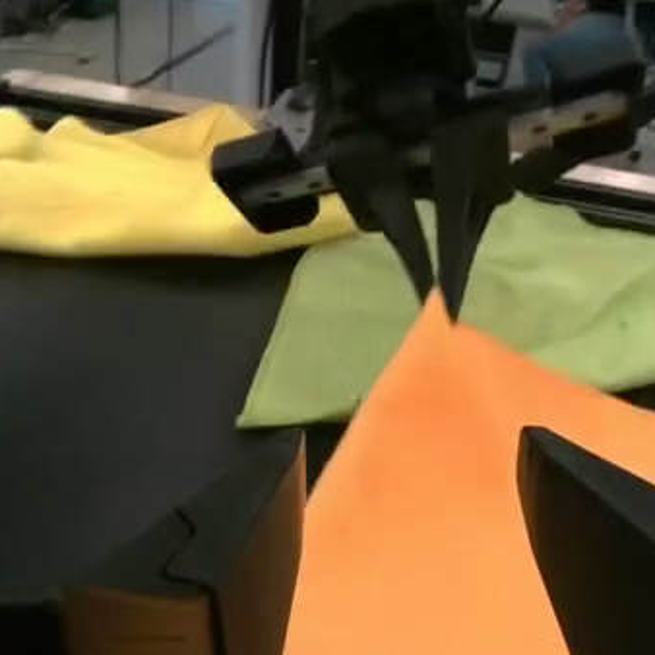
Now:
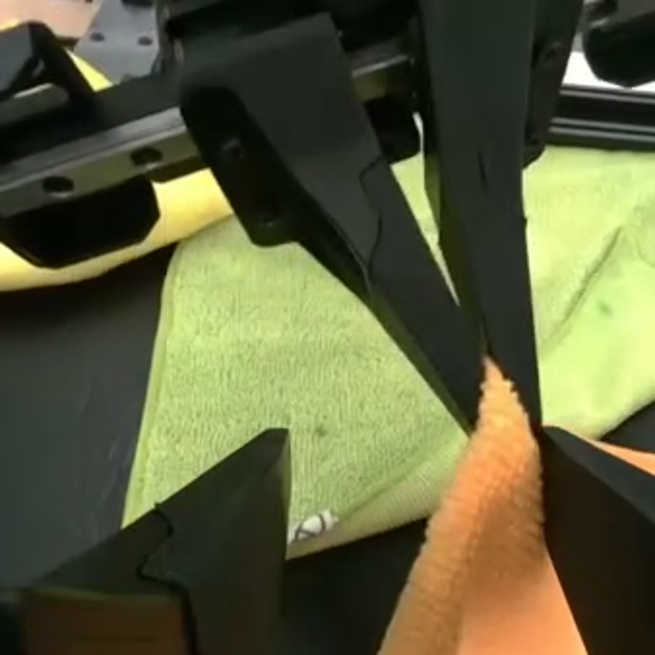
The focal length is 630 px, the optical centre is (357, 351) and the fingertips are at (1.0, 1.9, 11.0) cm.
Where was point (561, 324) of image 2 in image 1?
[585, 327]
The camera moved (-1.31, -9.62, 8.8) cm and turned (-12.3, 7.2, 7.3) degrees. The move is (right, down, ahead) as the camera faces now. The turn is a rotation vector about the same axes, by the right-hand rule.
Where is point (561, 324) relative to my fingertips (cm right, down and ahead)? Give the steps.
Match in image 1: (585, 327)
Lens distortion: small
With the camera's turn undone = (585, 327) rotated by (12.3, -7.2, -7.3) degrees = (492, 168)
Shift in y = 168 - 324 = -156 px
Pixels from centre = 168 - 351 = -183 px
Depth = (focal length × move down - pixels from centre × move ahead) / shift = (630 × (-9.62) - (-183) × 8.8) / (-156) = (-6060.6 - (-1610.4)) / (-156) = -4450.2 / (-156) = 28.5 cm
Right of the camera = (x - centre x) × depth / focal length = (561 - 357) × 28.5 / 630 = 9.2 cm
Down from the camera = (y - centre y) × depth / focal length = (324 - 351) × 28.5 / 630 = -1.2 cm
Offset = (right, down, depth) - fingertips = (9.2, -1.2, 28.5) - (1.0, 1.9, 11.0) = (8.2, -3.1, 17.5) cm
If I closed now, would that point be between the fingertips? no
